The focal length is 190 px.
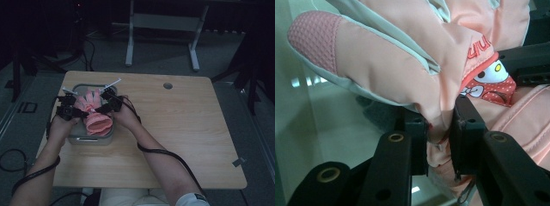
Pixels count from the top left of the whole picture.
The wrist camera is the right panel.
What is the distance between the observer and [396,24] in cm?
6.9

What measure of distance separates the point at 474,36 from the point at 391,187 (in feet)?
0.223

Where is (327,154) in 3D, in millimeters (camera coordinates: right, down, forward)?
(-66, 40, 148)

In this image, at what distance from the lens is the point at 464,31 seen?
74mm

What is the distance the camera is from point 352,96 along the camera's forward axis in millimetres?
161

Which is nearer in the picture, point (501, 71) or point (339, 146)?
point (501, 71)

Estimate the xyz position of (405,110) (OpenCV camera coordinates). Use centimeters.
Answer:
(-0.3, 0.3, 8.3)

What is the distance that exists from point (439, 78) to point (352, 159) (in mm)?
112

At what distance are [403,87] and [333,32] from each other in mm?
31

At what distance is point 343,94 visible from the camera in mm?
160

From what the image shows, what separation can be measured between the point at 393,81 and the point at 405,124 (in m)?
0.019

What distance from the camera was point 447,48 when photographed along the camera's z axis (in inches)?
2.85

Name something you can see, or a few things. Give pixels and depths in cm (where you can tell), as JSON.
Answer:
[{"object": "fabric", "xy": [438, 129], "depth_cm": 8.6}, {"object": "clear bin", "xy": [286, 129]}]

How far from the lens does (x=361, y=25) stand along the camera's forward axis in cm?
6.9

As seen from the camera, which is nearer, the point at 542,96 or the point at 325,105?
the point at 542,96

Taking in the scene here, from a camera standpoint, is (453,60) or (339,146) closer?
(453,60)

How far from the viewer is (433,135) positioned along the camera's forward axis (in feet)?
0.288

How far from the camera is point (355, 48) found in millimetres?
68
